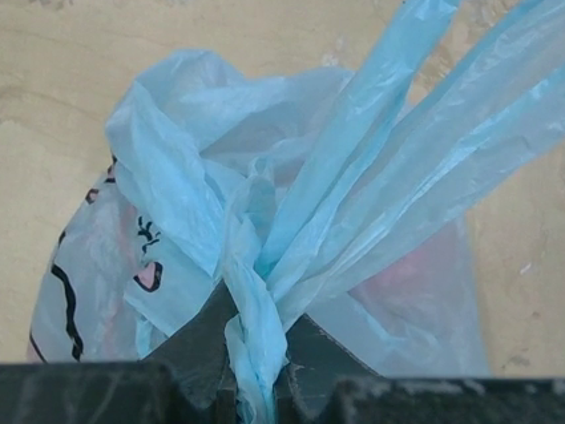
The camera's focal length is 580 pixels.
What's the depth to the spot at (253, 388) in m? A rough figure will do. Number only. 0.08
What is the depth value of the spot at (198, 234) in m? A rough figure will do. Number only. 0.18
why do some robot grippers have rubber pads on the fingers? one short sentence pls Rubber pads add friction so the gripper can hold things without squeezing as hard.
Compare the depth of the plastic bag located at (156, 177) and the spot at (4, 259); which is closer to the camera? plastic bag located at (156, 177)
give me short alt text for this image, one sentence A dark gripper holds a light blue plastic bag by its bunched-up top over a pale tan surface.
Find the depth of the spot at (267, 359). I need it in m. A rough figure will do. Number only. 0.09
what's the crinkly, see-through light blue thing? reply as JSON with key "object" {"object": "plastic bag"}
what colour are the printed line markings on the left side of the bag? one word Black
